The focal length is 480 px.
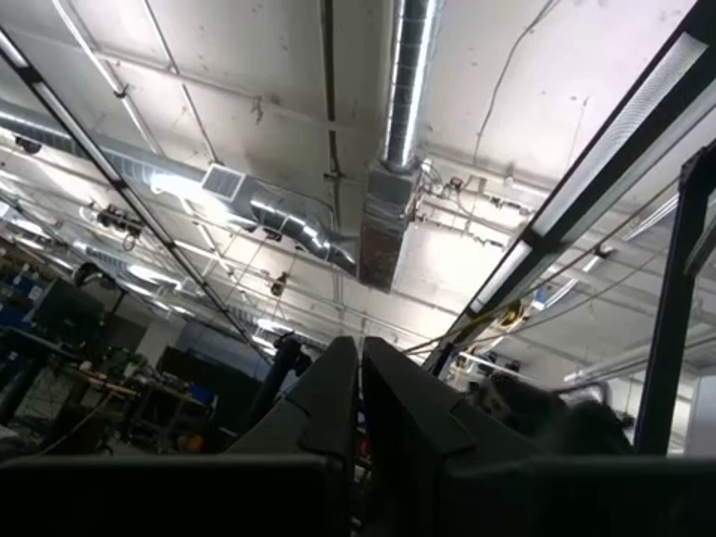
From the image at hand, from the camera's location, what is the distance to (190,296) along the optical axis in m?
5.348

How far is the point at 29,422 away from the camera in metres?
4.067

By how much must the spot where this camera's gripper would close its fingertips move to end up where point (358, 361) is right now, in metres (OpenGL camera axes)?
(0.000, 0.002, 0.017)

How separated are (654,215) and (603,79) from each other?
38.14 inches

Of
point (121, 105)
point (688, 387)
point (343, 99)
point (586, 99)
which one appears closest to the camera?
point (586, 99)

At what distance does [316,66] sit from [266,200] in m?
1.231

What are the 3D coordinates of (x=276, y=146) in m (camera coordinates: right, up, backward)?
(-0.558, 0.825, -3.255)

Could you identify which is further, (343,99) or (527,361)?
(527,361)

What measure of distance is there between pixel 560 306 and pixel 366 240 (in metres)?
1.651

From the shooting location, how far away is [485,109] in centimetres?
247.3

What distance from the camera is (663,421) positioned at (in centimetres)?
73.6

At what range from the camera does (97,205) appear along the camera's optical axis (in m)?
4.955

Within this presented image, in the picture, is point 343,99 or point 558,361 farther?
point 558,361

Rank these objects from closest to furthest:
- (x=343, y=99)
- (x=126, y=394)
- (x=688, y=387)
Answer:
(x=343, y=99), (x=688, y=387), (x=126, y=394)

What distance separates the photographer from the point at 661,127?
4.528 ft

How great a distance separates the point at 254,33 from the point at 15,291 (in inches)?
165.25

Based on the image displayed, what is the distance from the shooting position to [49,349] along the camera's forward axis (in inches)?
156.86

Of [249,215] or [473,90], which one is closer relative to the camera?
[473,90]

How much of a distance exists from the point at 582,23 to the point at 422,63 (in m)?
0.631

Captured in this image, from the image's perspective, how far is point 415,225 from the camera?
3.516 m

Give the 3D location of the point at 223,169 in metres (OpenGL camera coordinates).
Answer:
(-1.003, 0.733, -3.509)

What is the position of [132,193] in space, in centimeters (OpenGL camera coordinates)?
(-187.0, 62.3, -384.5)

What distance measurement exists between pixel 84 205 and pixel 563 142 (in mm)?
4662

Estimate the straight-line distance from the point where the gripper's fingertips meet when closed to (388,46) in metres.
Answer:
2.415

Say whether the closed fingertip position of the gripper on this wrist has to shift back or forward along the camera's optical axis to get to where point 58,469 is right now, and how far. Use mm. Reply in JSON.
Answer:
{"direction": "back", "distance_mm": 77}

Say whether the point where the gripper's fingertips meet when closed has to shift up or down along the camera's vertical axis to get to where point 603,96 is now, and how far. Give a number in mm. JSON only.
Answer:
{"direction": "up", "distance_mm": 773}

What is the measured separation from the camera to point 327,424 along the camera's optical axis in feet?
0.215
